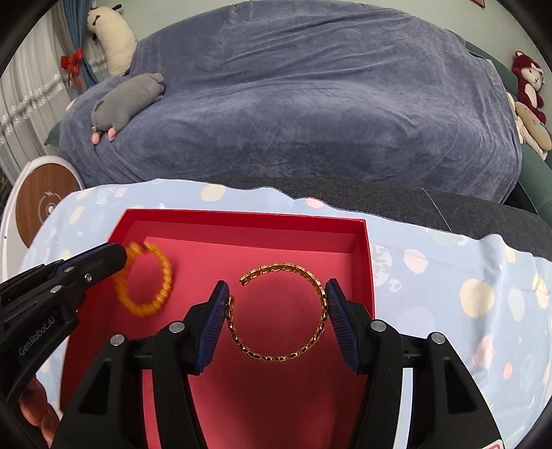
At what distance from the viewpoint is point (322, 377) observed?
0.131 m

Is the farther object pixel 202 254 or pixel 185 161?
pixel 185 161

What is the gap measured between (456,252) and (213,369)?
272 mm

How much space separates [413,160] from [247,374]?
729 mm

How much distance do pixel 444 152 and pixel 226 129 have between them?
2.427ft

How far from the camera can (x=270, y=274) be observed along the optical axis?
0.617ft

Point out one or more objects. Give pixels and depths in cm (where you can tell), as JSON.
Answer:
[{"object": "gold chain bangle", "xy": [279, 311]}, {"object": "amber bead bracelet", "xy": [147, 280]}, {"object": "red tray", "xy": [364, 263], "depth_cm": 14.5}]

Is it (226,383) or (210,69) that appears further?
(210,69)

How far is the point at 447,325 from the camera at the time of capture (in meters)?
0.136

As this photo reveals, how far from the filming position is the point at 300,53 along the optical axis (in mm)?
692

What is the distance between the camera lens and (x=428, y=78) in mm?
587

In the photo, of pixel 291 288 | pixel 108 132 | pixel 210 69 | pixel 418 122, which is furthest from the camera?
pixel 210 69

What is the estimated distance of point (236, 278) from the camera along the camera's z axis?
0.619ft

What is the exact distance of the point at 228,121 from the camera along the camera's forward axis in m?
0.599

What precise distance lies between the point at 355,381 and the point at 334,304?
8.4cm

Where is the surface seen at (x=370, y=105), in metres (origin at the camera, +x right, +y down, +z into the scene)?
(0.299, -0.405, 0.549)

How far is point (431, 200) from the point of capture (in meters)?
0.233

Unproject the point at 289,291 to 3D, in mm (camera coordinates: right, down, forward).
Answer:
(10, 50, 177)
